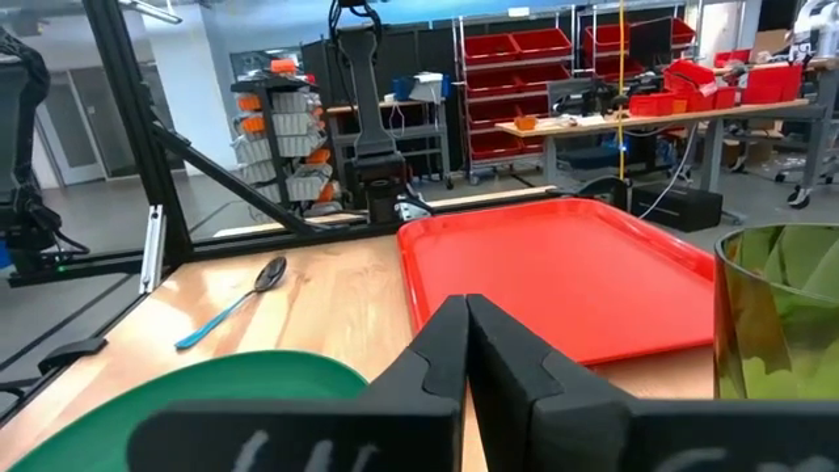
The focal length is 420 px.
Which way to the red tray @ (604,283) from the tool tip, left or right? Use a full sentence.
To grasp the red tray @ (604,283), the jaws have to slide right.
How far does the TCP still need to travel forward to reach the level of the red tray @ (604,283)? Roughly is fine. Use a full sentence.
The forward distance from the fingertips along the approach axis to the red tray @ (604,283) is 348 mm.
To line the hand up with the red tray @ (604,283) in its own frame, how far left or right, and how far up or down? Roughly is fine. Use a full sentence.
To line the gripper up with the red tray @ (604,283) in its own frame, it should move 203 mm to the right and 169 mm down.
